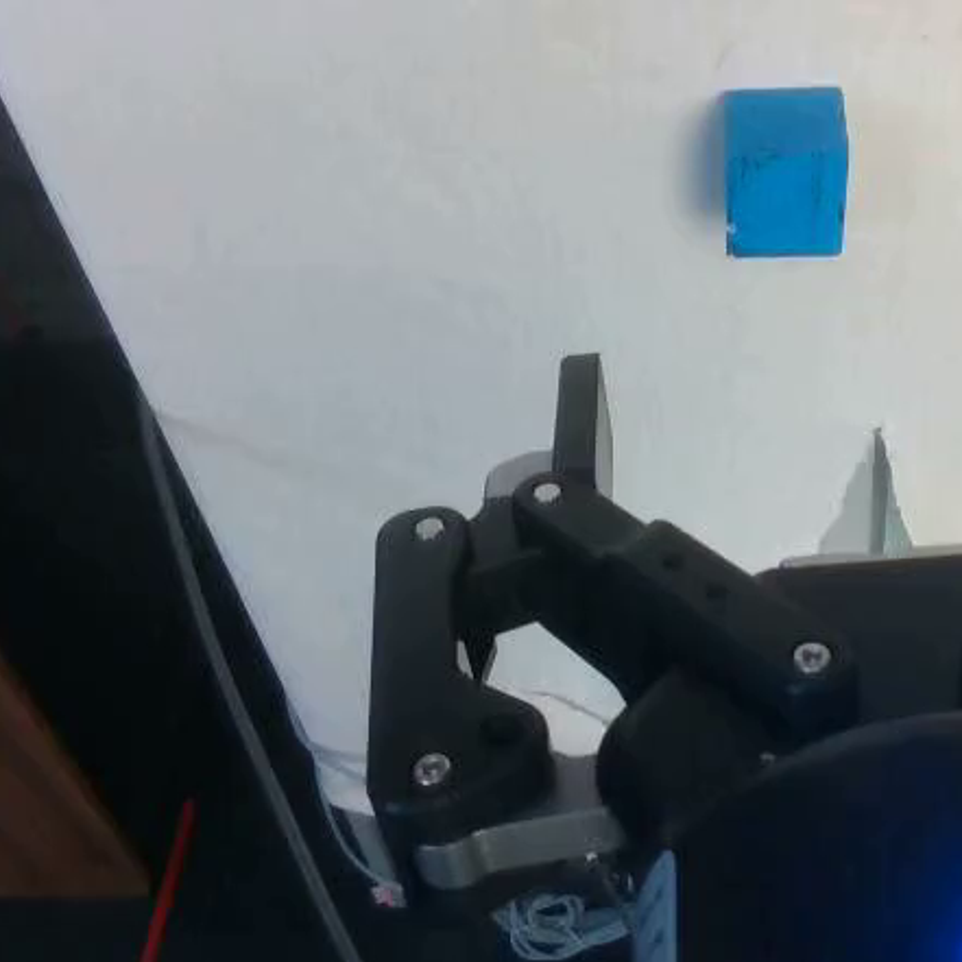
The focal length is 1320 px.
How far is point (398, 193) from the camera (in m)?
0.596
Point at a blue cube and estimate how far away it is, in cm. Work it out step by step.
Pixel: (786, 131)
Edge pixels: (786, 90), (786, 254)
Span in pixels = 254 - 90 = 164 px
Actual span: about 6.6 cm
Distance = focal length * actual span / span in pixels = 1320 * 6.6 / 164 = 53.1 cm
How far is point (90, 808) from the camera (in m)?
1.096
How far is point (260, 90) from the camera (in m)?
0.561
